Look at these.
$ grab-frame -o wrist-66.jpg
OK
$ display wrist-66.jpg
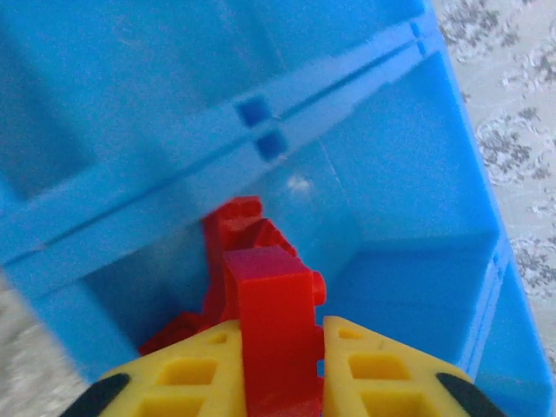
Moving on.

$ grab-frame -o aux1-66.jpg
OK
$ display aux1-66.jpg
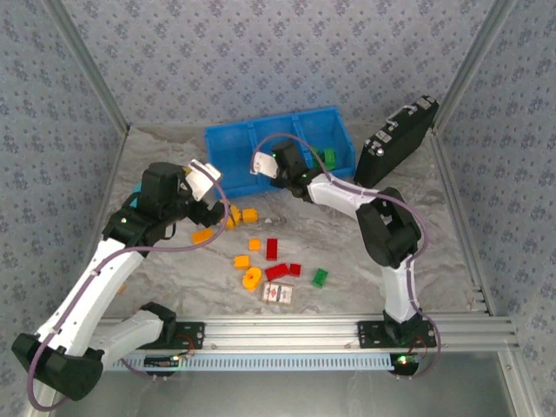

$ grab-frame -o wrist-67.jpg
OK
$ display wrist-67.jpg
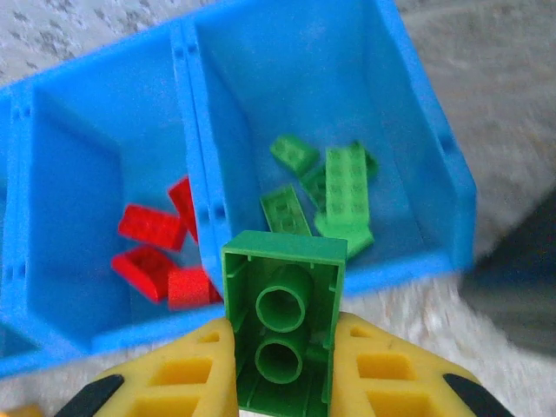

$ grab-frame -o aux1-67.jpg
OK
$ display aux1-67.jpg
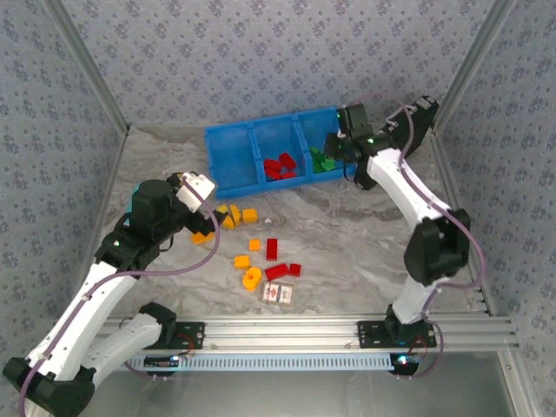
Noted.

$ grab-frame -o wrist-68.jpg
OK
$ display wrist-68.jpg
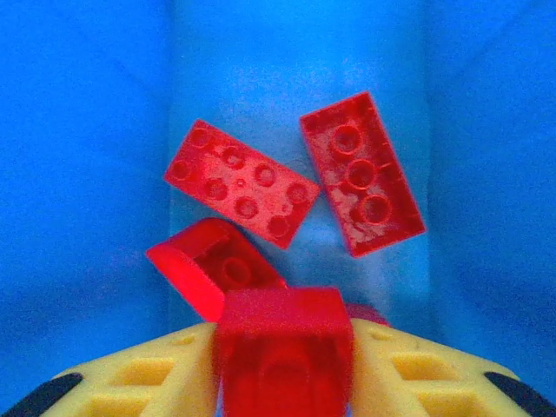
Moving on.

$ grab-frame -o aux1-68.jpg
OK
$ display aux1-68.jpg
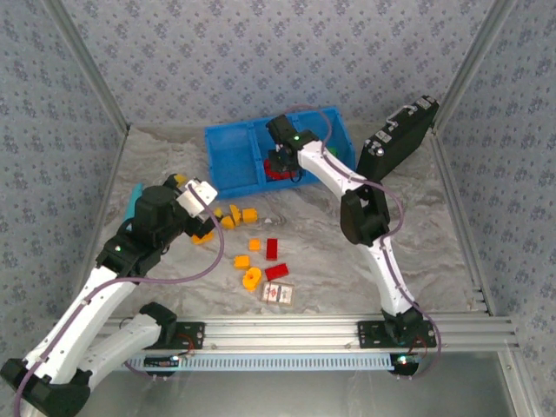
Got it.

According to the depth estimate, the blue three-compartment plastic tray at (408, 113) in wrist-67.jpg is 22 centimeters from the camera.
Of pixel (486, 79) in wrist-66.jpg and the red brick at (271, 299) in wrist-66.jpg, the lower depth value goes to the red brick at (271, 299) in wrist-66.jpg.
